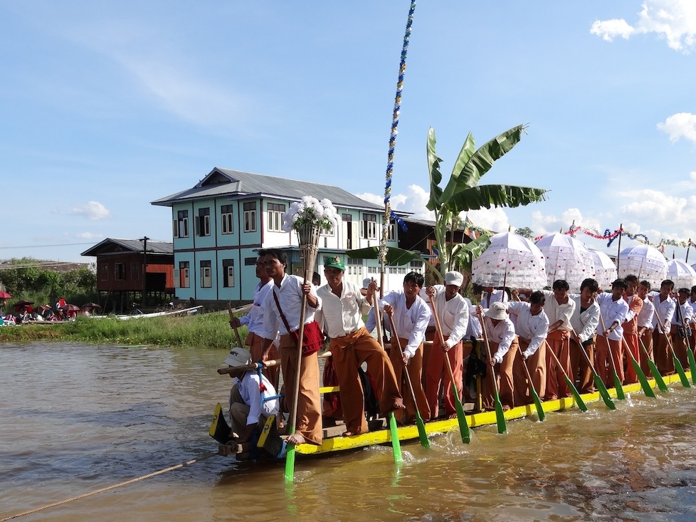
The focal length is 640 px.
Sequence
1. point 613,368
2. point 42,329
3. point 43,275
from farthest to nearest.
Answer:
point 43,275 > point 42,329 > point 613,368

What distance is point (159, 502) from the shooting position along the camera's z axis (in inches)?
232

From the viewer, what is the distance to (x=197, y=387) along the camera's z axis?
12749 mm

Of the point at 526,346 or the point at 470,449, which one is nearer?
the point at 470,449

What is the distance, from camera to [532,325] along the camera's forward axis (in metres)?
8.83

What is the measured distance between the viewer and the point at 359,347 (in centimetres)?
677

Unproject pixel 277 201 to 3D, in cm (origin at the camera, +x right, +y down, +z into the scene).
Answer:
(-335, -283, 3067)

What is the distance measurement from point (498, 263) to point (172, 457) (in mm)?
5577

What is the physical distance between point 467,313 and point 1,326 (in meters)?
23.5

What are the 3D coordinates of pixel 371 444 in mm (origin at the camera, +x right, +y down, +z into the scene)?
(251, 1924, 6729)

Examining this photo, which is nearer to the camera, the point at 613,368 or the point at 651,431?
the point at 651,431

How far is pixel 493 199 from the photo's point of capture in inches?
484

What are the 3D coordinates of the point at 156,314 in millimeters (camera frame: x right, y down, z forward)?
(-8694, 2429, 29120)

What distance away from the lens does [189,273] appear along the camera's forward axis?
33134 mm

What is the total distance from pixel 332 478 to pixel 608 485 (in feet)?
8.80

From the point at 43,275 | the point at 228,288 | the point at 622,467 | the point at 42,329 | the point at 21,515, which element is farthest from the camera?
the point at 43,275

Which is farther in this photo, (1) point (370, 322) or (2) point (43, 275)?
(2) point (43, 275)

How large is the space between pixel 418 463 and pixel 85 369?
1171 centimetres

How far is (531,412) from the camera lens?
8.63 m

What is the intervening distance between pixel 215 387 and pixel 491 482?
295 inches

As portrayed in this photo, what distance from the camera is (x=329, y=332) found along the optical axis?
6748 mm

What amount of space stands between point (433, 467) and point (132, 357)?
13387 millimetres

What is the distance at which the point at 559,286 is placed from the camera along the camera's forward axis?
30.4 feet
